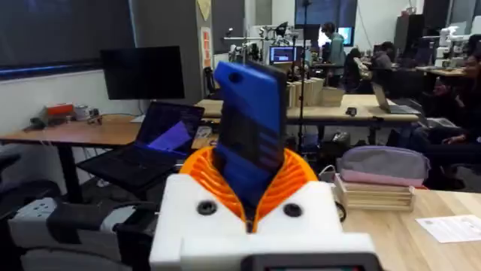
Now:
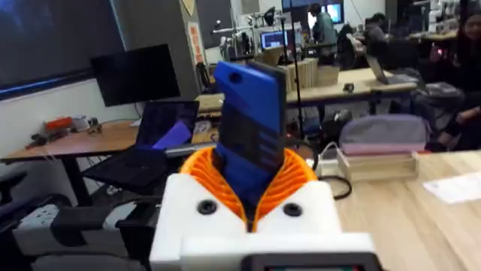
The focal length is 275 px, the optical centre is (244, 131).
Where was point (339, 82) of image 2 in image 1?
[342, 104]
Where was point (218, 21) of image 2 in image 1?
[230, 29]
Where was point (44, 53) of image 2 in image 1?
[56, 38]
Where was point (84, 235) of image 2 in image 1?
[80, 234]
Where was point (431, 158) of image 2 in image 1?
[427, 195]
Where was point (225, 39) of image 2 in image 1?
[235, 47]
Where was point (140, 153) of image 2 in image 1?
[138, 152]
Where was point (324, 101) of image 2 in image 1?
[325, 121]
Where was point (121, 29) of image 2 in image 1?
[134, 25]
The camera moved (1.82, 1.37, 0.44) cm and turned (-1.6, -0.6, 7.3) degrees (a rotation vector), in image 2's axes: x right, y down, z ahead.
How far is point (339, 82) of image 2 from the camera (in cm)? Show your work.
In image 1: (342, 104)
Lens distortion: small
With the camera's turn undone = (342, 104) rotated by (1.6, 0.6, -7.3) degrees = (341, 84)
Parallax in x = 341 - 339 = 2 px, too small to triangulate
Depth ≈ 211.1 cm
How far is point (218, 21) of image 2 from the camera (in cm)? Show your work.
In image 1: (230, 29)
Lens distortion: small
With the camera's turn undone = (230, 29) rotated by (1.6, 0.6, -7.3) degrees = (219, 23)
Parallax in y = 23 - 21 = 2 px, too small to triangulate
Depth ≈ 416.9 cm
